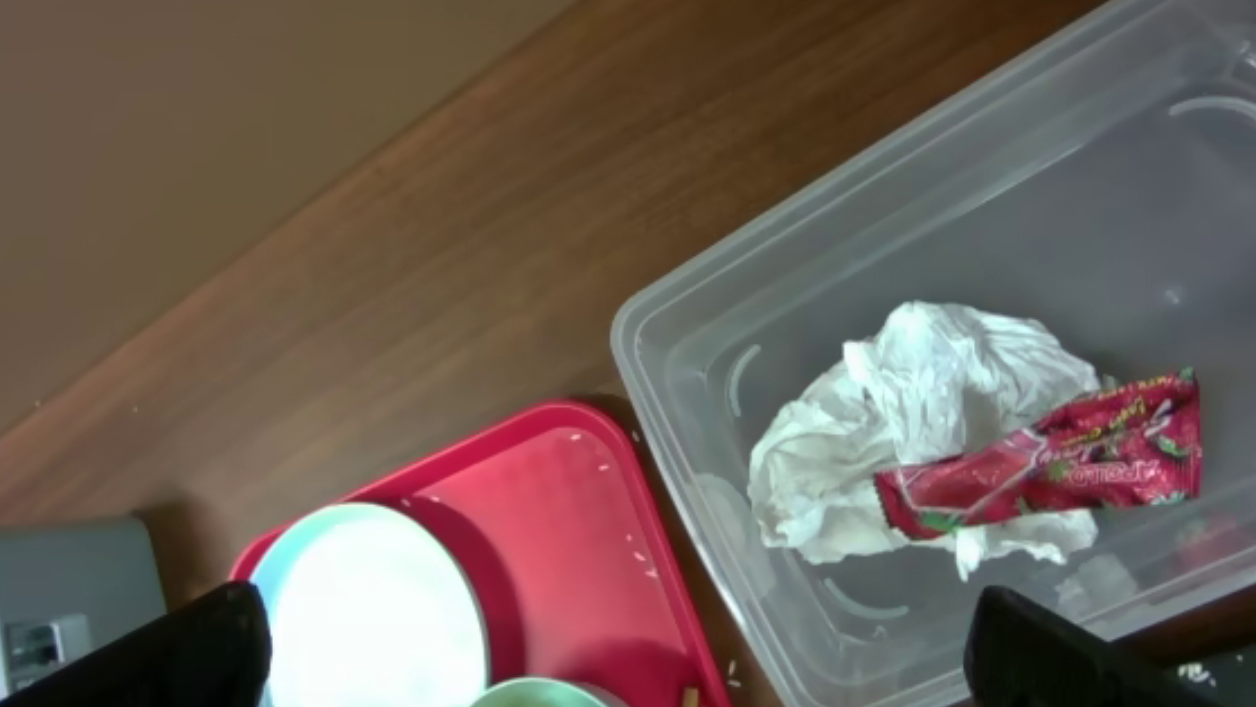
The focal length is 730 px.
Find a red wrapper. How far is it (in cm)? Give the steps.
Location: (1063, 471)
Edges: (882, 513), (1200, 430)
Apparent size = sqrt((1200 - 882)**2 + (513 - 430)**2) = 329 px
Real size ~ 13.4 cm
Depth = focal length * real size / apparent size = 730 * 13.4 / 329 = 29.7 cm
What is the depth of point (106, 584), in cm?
47.0
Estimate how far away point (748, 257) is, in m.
0.310
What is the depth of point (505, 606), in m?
0.412
